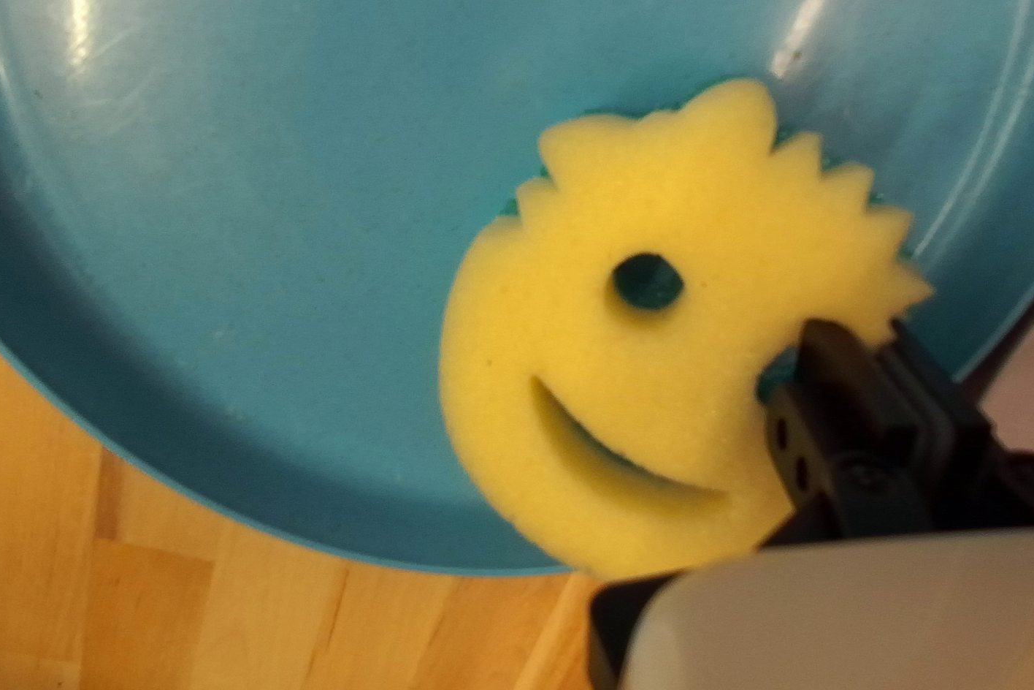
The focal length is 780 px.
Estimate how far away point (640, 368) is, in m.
0.157
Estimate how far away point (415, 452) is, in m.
0.213
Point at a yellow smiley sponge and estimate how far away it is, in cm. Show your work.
Location: (688, 240)
Endpoints: (527, 537), (783, 141)
Size in pixels = √((783 − 527)² + (537 − 141)²) = 472 px
Real size ≈ 9.6 cm
Depth = focal length × real size ÷ size in pixels = 780 × 9.6 ÷ 472 = 15.9 cm
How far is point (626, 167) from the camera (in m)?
0.146
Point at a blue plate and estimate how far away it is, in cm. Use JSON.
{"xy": [196, 179], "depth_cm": 17.4}
